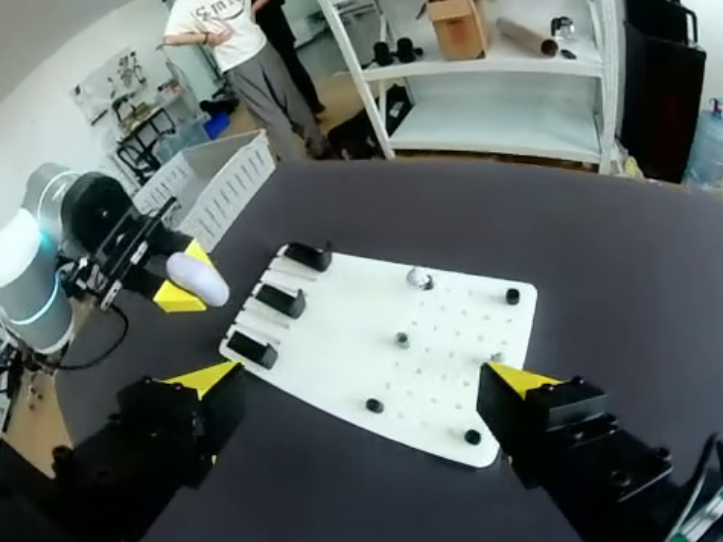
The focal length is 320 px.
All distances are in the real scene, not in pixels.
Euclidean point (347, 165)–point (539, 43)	1042 millimeters
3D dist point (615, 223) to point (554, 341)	157 millimeters
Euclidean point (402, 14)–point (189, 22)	1094 millimeters
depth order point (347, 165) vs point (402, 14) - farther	Point (402, 14)
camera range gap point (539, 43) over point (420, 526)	671 millimeters
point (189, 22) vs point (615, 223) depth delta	756 millimeters
